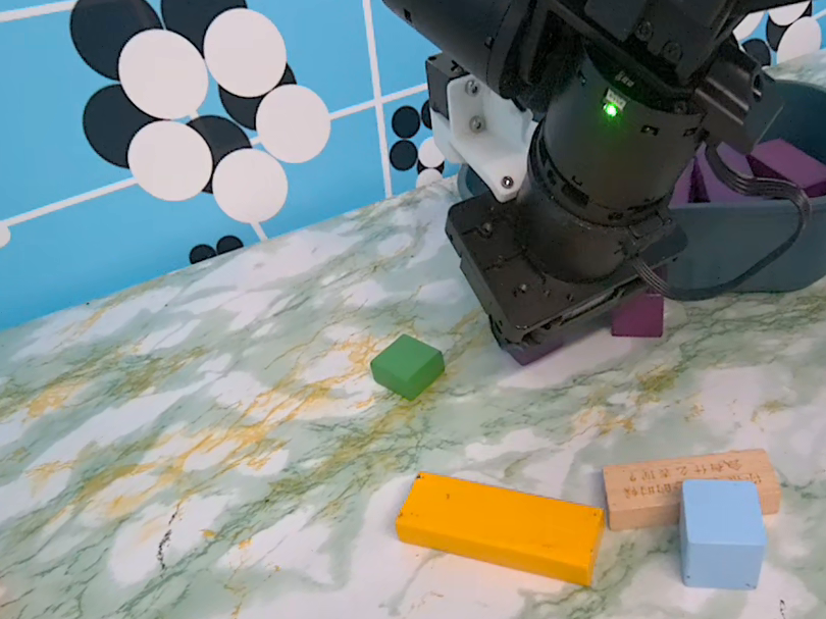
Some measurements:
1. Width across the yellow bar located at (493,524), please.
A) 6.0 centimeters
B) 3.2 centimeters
B
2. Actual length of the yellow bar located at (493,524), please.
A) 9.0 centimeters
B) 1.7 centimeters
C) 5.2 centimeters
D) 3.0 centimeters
A
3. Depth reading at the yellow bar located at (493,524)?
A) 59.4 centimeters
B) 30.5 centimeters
B
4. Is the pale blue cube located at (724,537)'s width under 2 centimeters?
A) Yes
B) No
B
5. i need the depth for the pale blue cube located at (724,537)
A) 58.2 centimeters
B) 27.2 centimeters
B
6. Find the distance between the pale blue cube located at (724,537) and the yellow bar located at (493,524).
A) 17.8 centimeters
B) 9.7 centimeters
B
